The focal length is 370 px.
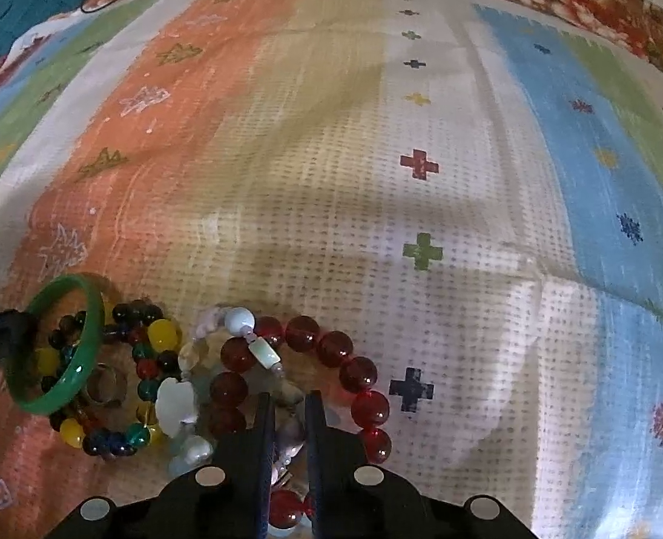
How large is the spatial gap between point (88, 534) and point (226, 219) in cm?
14.3

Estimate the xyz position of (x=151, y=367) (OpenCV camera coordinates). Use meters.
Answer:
(-0.070, 0.037, 0.128)

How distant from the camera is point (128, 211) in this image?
6.90 inches

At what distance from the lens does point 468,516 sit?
0.055 m

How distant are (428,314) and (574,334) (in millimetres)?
68

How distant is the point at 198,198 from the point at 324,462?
0.142 metres

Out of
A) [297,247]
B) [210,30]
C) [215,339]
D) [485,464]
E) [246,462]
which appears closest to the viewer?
[246,462]

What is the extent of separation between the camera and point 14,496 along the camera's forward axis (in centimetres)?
10.0

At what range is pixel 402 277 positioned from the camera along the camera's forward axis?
150 millimetres

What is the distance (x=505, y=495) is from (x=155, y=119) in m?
0.278

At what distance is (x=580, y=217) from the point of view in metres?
0.171

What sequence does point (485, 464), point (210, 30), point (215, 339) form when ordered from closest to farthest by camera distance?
1. point (485, 464)
2. point (215, 339)
3. point (210, 30)

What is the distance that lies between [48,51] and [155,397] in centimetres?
52.4

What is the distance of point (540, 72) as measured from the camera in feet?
0.832

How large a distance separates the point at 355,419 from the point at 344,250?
0.227 ft

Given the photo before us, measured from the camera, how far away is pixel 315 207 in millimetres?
168

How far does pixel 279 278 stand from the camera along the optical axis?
0.500ft

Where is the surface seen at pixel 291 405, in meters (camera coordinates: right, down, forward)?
(-0.013, 0.045, 0.117)

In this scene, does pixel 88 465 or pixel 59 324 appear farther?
pixel 59 324

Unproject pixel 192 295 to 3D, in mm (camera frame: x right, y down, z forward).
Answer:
(-59, 10, 151)

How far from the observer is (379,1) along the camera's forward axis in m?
0.314

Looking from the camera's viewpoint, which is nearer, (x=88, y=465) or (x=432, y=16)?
(x=88, y=465)

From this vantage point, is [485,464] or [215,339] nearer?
[485,464]
